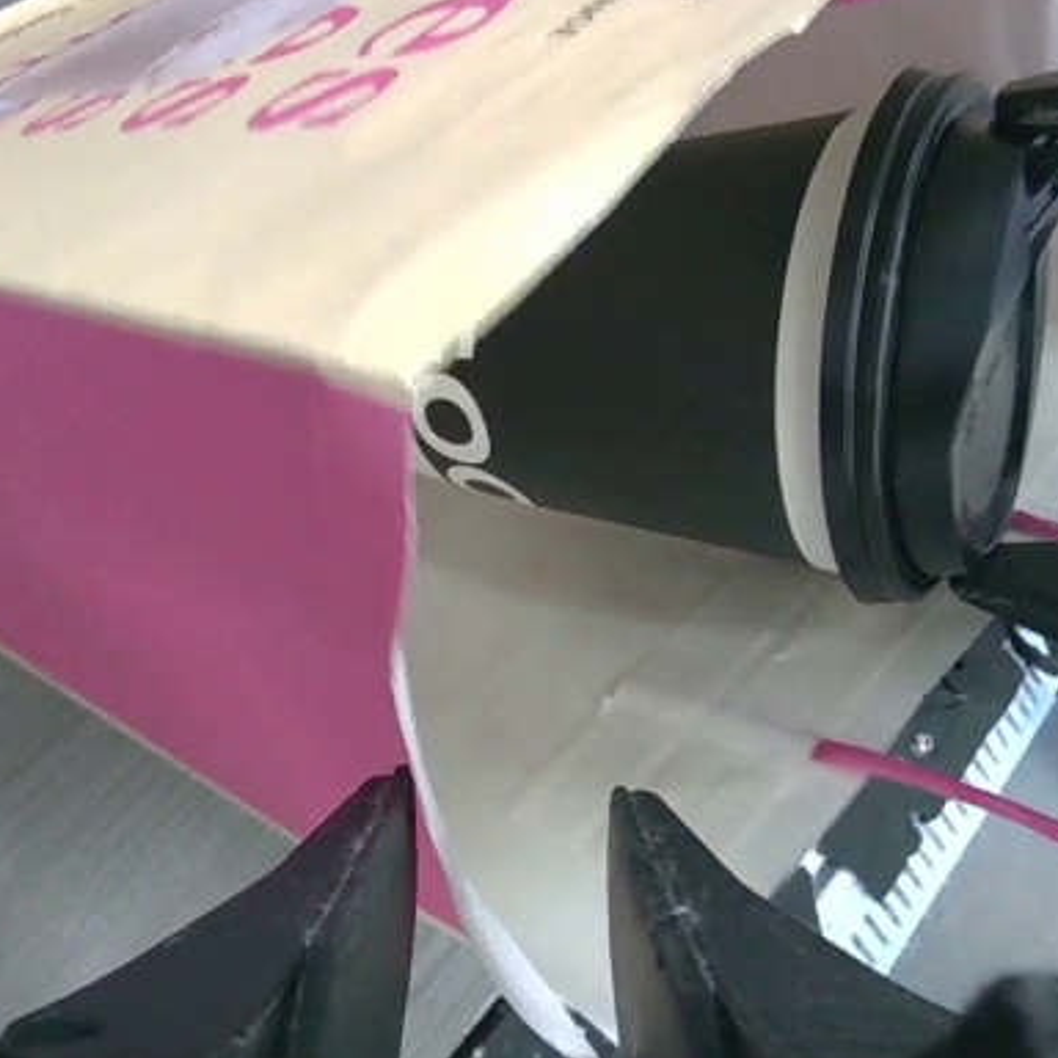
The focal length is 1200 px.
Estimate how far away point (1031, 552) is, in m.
0.218
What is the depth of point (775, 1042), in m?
0.068
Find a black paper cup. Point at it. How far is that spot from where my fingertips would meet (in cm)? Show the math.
Where the fingertips would meet: pixel (505, 801), depth ≈ 14.9 cm
Black paper cup: pixel (748, 389), depth ≈ 18.4 cm
Forward = object depth - fingertip depth = 18.4 - 14.9 = 3.5 cm
Right of the fingertips ≈ 3.7 cm
Down from the fingertips ≈ -5.9 cm
Total distance = sqrt(forward^2 + right^2 + down^2) = sqrt(3.5^2 + 3.7^2 + (-5.9)^2) = 7.8 cm
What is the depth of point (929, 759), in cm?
52.8
